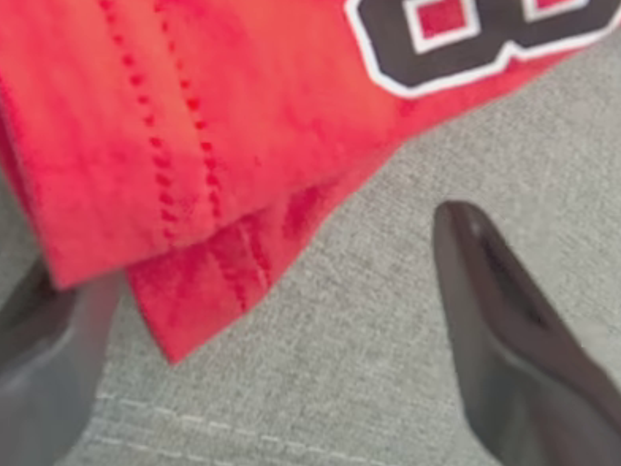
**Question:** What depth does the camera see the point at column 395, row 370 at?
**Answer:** 16.3 centimeters

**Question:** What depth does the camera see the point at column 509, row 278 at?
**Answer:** 8.8 centimeters

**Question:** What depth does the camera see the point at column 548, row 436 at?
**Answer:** 7.3 centimeters

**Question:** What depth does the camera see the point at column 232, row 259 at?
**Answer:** 10.1 centimeters

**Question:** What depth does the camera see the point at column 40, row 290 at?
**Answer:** 8.5 centimeters

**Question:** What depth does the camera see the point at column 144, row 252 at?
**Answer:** 7.8 centimeters

